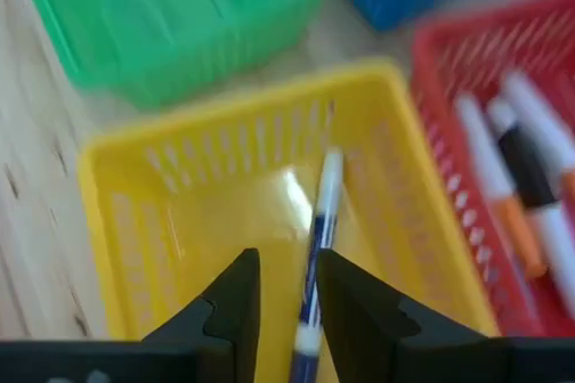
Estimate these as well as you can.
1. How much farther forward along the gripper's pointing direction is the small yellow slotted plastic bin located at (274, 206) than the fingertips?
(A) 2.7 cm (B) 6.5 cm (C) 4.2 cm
(B)
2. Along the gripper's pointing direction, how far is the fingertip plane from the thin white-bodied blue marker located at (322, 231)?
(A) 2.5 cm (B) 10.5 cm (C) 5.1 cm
(C)
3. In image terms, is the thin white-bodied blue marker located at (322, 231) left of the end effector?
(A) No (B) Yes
(A)
